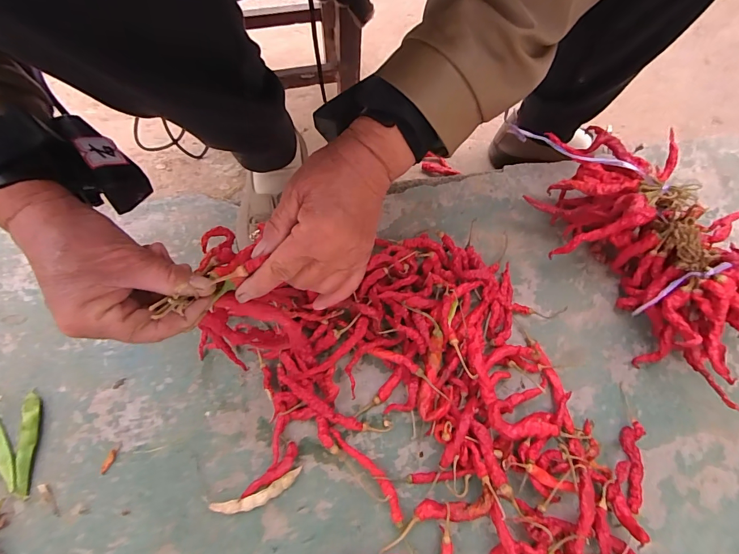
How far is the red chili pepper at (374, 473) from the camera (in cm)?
35.2
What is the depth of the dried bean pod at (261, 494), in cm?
34.3
